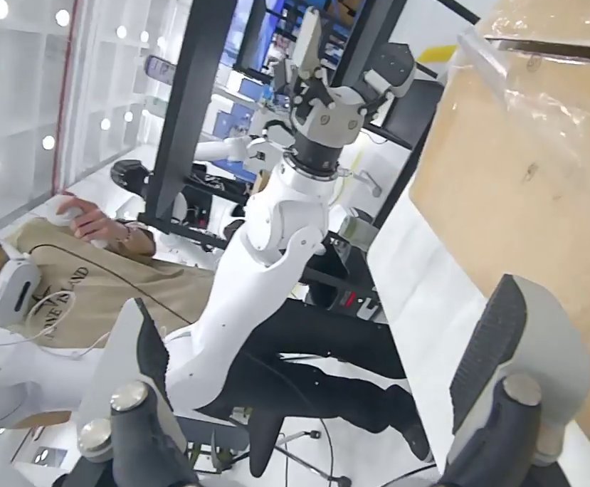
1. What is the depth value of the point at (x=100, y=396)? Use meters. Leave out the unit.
0.084
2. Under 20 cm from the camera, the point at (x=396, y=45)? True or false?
False
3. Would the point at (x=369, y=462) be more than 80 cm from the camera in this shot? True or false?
True
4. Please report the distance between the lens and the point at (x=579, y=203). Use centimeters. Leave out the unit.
12.7
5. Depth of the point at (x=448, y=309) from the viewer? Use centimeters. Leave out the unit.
42.3
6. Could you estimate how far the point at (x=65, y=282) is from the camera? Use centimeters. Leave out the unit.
84.1
